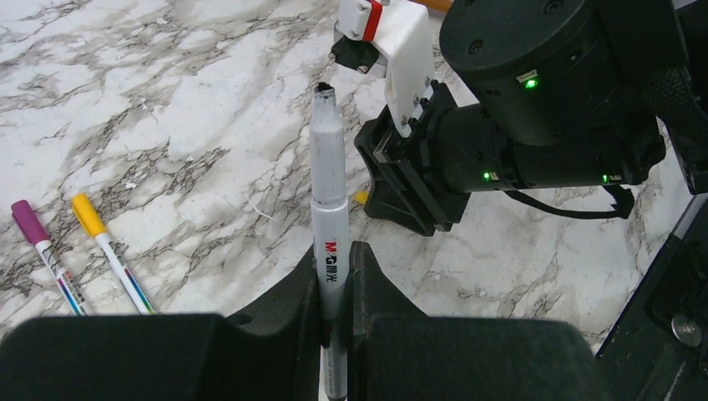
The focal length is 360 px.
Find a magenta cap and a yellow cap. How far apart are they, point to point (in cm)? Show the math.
Magenta cap: pixel (22, 213), depth ≈ 28.8 cm
Yellow cap: pixel (82, 208), depth ≈ 29.7 cm
Gap across the image ≈ 4.1 cm
Depth gap = 29.7 - 28.8 = 0.9 cm
Straight-line distance = √(gap across the image² + depth gap²) = √(4.1² + 0.9²) = 4.2 cm
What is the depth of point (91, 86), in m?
0.354
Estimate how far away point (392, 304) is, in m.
0.083
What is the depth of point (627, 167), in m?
0.170
